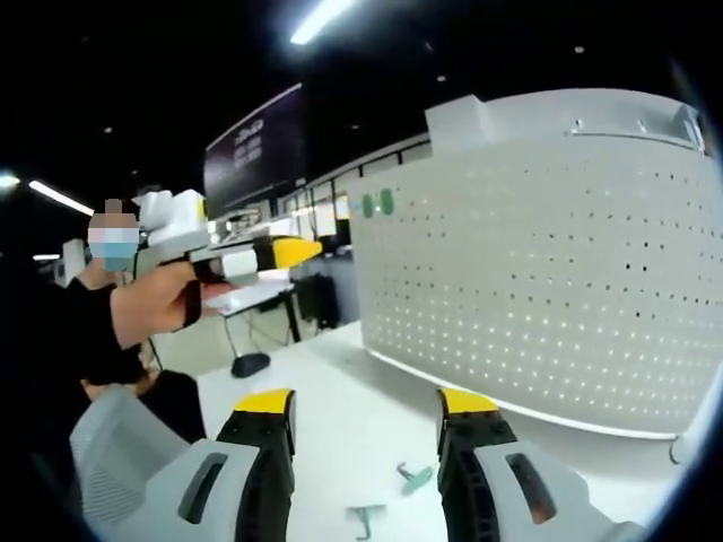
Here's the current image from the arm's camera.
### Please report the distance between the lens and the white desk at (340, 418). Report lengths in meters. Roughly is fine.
0.3 metres or so.

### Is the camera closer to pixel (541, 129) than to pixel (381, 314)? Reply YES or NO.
NO

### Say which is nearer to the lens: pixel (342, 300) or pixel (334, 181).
That would be pixel (342, 300).

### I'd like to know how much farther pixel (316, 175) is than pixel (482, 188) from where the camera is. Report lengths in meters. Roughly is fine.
My estimate is 4.7 metres.

